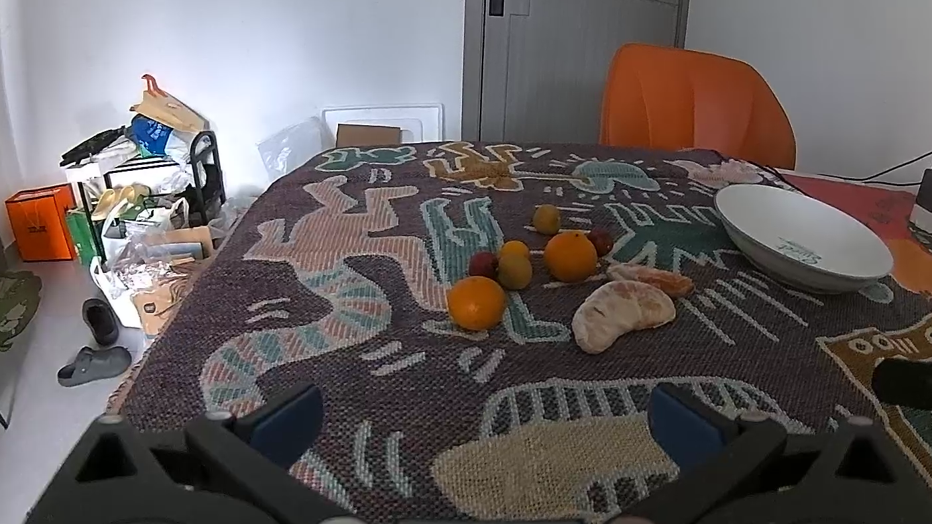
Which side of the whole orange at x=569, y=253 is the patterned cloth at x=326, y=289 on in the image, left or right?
left

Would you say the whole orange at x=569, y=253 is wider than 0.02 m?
yep

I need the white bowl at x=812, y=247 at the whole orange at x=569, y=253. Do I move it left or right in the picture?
left

